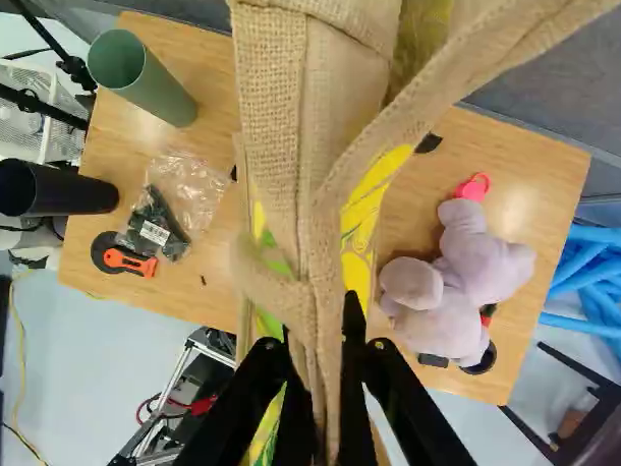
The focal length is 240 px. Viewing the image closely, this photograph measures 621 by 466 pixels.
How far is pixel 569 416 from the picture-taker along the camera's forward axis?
1178 millimetres

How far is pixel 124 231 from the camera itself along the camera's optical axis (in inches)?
21.00

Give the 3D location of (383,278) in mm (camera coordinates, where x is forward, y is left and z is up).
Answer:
(465, -143, -89)

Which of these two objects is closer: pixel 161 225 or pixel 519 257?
pixel 519 257

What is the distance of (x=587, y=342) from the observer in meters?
1.18

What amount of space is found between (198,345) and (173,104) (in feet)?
1.93

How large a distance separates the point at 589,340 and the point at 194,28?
83.63 inches

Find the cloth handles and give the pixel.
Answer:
[320,232]

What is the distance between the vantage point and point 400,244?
51.1 cm

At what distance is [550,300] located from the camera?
3.835 feet

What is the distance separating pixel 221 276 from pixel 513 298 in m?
0.64

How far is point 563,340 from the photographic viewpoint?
3.891ft

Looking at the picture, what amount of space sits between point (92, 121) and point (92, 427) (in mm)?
1679

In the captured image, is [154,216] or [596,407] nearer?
[154,216]

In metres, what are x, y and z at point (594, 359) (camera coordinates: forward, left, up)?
(1.179, -1.558, -0.696)

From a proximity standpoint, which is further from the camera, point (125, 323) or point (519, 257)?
point (125, 323)

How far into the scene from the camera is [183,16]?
21.65 inches

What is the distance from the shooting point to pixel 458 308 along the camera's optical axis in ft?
1.14
